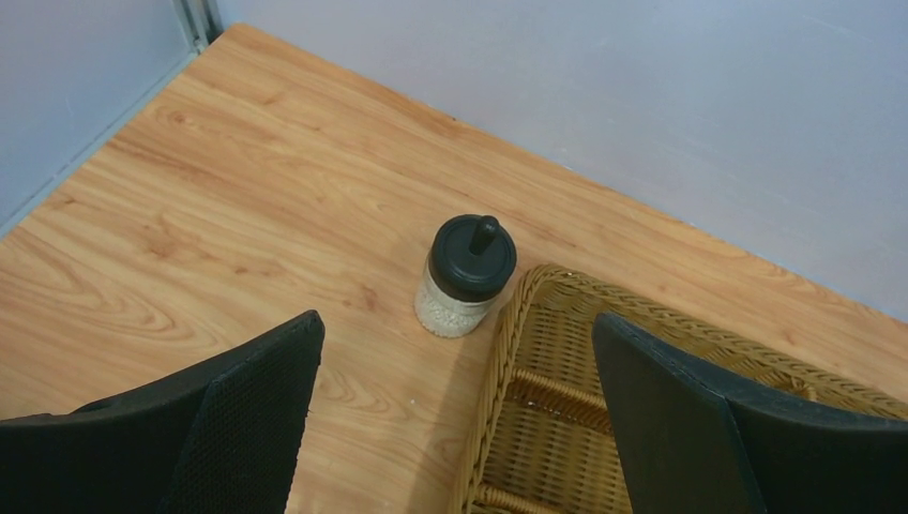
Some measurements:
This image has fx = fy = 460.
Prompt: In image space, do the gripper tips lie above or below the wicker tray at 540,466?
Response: above

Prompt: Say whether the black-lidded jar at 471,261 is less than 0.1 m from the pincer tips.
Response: no

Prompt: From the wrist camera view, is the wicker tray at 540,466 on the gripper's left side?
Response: no

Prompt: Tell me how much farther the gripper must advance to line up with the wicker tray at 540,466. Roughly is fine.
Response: 3 cm

